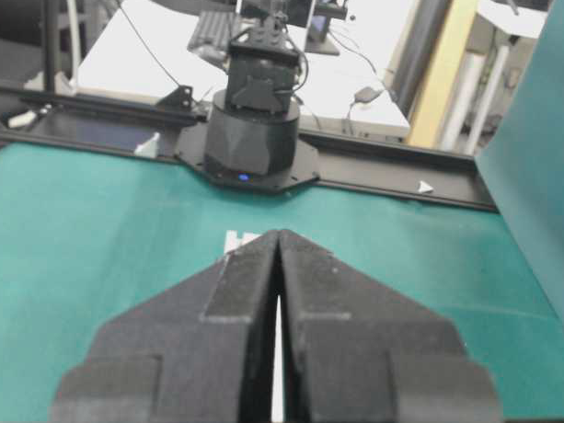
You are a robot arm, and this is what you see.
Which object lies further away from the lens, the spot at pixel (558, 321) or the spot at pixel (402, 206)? My answer is the spot at pixel (402, 206).
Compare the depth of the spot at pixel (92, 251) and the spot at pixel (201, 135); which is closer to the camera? Looks like the spot at pixel (92, 251).
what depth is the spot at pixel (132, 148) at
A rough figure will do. Maybe 81 centimetres.
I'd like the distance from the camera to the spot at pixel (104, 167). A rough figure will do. That's 75 centimetres.
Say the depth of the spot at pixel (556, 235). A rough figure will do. That's 67 centimetres.
